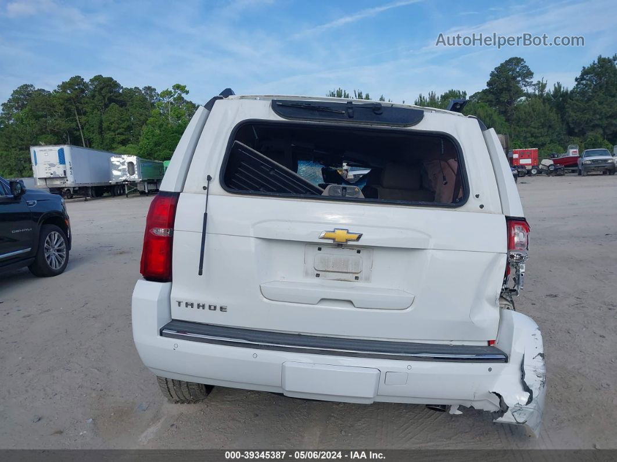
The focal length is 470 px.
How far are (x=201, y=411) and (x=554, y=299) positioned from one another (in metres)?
4.53

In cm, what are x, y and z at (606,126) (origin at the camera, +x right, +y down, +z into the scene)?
(4360, -1531, 6862)

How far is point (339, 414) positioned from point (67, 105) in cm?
7569

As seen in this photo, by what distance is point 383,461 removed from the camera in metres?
2.77

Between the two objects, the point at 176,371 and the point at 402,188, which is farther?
the point at 402,188

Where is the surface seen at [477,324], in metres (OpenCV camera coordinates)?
(0.92, 0.51, 2.54)

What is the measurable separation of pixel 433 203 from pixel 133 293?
1744 mm

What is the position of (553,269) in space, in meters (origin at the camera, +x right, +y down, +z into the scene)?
(3.79, 0.59, 7.25)

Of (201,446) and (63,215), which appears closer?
(201,446)

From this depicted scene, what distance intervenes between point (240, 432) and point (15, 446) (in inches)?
54.2

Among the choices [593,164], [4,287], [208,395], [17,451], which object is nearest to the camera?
[17,451]

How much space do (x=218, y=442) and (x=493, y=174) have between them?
232 cm

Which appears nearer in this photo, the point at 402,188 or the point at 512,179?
the point at 512,179

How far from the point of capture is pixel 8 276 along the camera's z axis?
753cm

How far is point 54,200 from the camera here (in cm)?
761

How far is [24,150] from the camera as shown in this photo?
203 feet

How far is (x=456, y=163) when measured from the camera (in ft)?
10.1

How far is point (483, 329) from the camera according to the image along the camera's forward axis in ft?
8.34

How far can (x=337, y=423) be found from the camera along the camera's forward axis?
3203 millimetres

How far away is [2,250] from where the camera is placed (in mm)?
6242

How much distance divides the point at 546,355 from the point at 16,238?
669cm

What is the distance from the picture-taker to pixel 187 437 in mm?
3008

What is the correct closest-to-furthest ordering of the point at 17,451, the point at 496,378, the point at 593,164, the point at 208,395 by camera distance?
1. the point at 496,378
2. the point at 17,451
3. the point at 208,395
4. the point at 593,164
